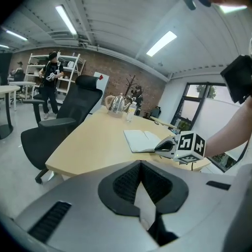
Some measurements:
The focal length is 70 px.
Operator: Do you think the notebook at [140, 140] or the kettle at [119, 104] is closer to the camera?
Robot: notebook
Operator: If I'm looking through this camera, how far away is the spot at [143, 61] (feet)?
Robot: 8.5
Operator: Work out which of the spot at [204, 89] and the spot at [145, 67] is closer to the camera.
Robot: spot at [204, 89]
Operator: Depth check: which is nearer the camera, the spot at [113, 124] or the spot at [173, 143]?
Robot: spot at [173, 143]
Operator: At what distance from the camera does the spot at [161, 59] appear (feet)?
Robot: 6.7
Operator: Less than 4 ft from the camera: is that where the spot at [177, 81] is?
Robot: no
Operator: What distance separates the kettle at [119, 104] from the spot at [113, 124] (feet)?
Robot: 0.8
